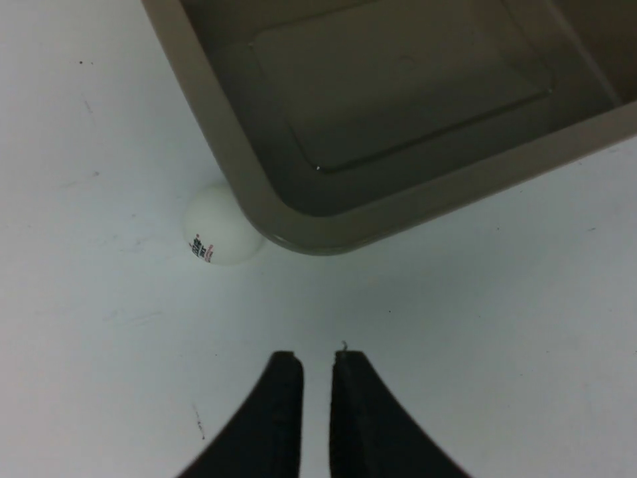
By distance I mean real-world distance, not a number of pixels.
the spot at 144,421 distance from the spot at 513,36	0.32 meters
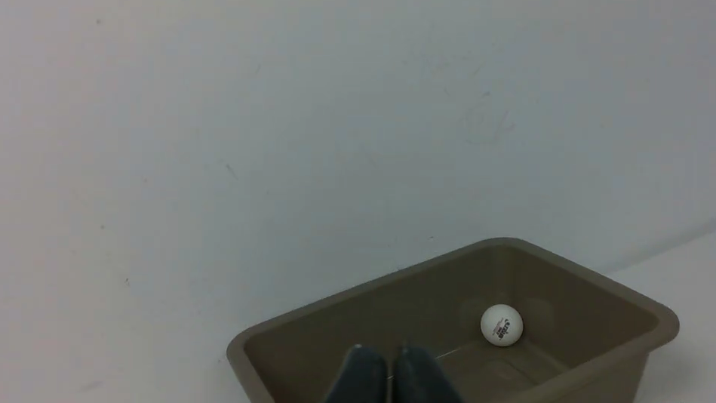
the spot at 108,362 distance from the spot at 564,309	0.39 meters
